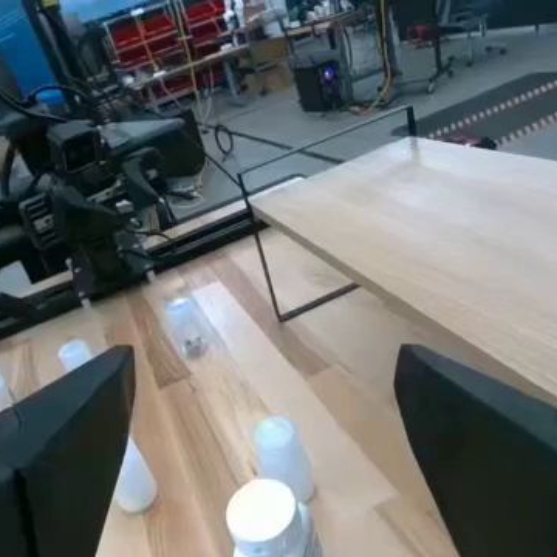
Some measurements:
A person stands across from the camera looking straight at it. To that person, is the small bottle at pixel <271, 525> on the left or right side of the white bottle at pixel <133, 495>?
left
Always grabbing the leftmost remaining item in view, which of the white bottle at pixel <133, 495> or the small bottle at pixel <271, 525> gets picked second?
the small bottle
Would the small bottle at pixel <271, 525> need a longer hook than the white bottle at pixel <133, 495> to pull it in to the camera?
no
